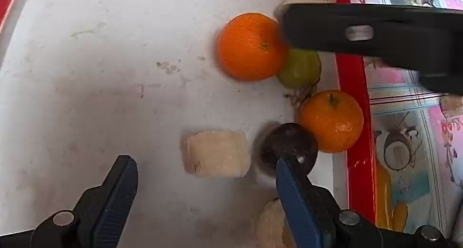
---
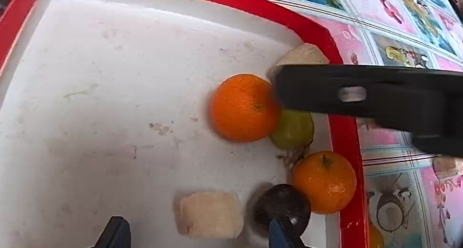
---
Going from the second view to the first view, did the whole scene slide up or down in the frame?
up
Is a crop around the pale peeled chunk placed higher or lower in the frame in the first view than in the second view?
higher
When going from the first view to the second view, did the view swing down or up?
up
